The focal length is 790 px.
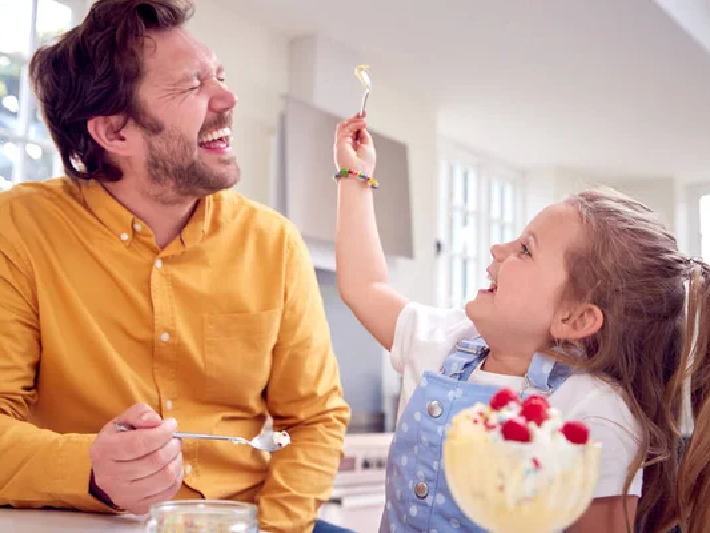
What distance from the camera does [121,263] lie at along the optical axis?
1484mm

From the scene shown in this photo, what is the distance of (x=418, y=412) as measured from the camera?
111 centimetres

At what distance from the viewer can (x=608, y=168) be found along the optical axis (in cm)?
654

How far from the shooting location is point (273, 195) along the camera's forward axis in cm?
393

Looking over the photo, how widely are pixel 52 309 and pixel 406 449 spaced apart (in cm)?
72

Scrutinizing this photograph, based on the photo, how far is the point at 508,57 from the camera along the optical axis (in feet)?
14.4

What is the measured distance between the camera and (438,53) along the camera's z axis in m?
4.36

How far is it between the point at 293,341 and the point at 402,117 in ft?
11.7

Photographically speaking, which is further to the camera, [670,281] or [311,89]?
[311,89]

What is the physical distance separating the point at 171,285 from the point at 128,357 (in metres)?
0.15

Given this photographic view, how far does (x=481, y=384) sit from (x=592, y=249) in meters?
0.25

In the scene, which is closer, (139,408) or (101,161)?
(139,408)

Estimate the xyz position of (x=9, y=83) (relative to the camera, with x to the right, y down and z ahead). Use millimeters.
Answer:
(-1356, -720, 3110)

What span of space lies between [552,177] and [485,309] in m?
5.77

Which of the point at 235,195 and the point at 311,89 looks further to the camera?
the point at 311,89

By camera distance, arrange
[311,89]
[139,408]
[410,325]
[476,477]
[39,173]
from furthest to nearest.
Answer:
1. [311,89]
2. [39,173]
3. [410,325]
4. [139,408]
5. [476,477]

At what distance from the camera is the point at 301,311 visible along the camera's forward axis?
5.40 ft

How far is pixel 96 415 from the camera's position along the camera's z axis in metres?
1.44

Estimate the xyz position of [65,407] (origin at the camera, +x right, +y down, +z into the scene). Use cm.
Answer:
(-53, 26, 144)

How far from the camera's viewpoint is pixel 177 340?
147cm

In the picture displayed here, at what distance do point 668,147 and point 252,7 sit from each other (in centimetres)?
353

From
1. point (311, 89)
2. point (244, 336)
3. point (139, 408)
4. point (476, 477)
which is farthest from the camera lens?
point (311, 89)

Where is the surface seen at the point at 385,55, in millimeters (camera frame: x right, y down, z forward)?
(173, -1188, 4420)
